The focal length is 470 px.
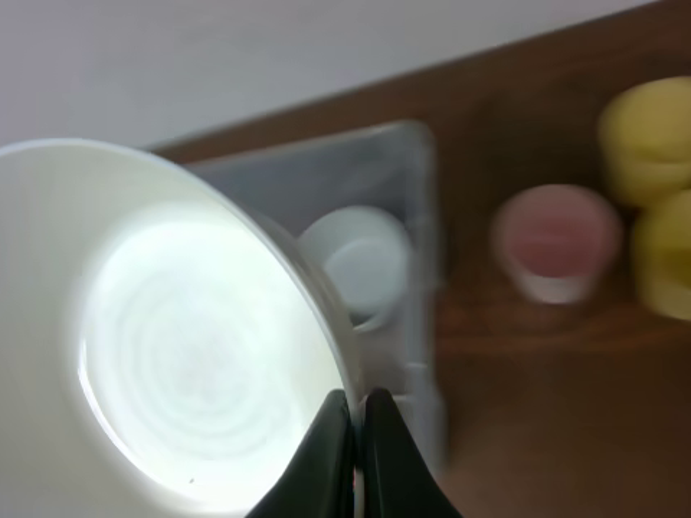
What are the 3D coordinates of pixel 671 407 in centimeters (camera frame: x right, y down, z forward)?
(23.0, 10.5, 32.2)

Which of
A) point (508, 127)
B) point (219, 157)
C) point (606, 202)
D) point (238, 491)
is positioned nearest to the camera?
point (238, 491)

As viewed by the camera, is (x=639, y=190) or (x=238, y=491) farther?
(x=639, y=190)

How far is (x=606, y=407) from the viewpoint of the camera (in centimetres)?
33.9

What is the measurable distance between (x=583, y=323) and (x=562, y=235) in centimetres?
8.9

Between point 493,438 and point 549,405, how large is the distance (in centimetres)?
5.0

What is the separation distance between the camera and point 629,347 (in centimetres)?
34.7

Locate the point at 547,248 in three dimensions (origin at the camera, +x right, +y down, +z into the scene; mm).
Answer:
(141, -8, 323)

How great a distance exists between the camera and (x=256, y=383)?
137mm

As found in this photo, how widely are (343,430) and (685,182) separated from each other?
1.183 feet

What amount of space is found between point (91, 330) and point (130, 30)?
0.48 meters

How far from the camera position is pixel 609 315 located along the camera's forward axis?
0.36 m

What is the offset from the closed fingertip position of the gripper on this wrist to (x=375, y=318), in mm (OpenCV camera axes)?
(26, 20, 334)

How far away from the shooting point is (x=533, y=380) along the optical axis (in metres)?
0.37

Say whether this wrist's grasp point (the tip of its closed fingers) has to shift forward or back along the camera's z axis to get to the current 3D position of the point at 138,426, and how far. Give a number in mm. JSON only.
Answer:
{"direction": "forward", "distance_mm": 53}

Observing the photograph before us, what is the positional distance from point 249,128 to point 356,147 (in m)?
0.31

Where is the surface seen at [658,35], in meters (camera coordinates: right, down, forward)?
(0.302, -0.216, 0.439)

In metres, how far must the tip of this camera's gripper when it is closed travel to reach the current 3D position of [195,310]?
0.07

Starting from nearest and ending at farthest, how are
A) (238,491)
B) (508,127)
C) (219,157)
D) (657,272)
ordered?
(238,491) < (657,272) < (508,127) < (219,157)

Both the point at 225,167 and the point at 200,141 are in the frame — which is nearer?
the point at 225,167

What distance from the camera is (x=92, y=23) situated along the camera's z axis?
1.659 ft

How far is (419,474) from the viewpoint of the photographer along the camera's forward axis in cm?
6.1

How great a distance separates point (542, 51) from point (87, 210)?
49.6 cm

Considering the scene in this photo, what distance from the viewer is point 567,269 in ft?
1.02

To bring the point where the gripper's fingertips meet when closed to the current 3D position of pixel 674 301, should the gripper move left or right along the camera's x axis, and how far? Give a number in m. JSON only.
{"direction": "right", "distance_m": 0.225}

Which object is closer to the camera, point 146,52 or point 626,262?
point 626,262

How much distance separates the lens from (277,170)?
388 mm
